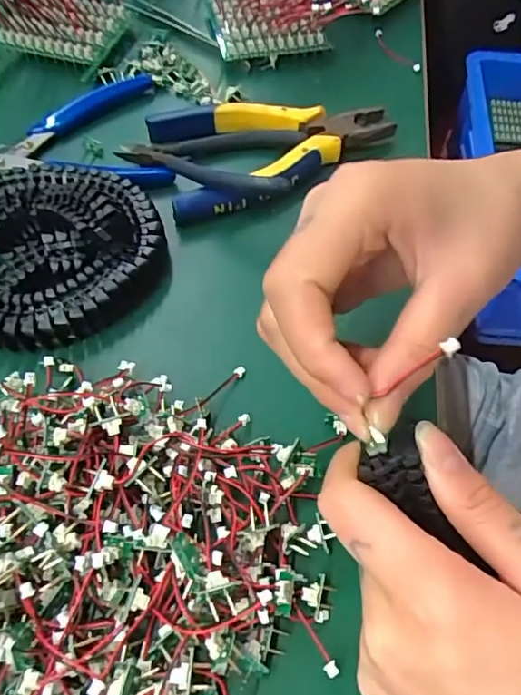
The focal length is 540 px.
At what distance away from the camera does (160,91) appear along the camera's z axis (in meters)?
0.387

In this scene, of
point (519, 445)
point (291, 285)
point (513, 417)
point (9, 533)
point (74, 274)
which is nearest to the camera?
point (291, 285)

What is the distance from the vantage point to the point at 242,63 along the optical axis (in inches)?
15.44

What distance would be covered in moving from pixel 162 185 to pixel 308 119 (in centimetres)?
10.3

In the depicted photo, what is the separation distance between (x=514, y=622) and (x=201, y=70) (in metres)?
0.386

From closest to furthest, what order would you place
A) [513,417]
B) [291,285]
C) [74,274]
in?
[291,285] < [74,274] < [513,417]

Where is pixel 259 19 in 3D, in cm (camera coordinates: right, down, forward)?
(0.0, -24.1, 40.0)

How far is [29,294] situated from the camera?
0.890 feet

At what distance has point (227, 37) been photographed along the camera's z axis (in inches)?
15.67

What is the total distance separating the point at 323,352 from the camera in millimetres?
160

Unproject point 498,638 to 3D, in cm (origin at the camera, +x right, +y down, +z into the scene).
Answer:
(6.5, 8.0, 14.4)

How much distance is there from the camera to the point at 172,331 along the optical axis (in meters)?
0.297

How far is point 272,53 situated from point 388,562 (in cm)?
36.8

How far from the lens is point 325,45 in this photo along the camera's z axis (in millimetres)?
402

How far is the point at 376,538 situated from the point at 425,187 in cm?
11.3

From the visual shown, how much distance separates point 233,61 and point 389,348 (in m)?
0.302

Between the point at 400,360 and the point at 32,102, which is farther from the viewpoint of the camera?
the point at 32,102

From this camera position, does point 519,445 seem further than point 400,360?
Yes

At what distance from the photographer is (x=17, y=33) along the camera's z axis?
1.284 feet

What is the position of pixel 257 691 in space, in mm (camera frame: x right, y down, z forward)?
(-1, 133, 207)

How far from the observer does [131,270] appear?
0.279m

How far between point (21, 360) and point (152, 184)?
0.442ft

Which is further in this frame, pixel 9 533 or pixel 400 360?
pixel 9 533
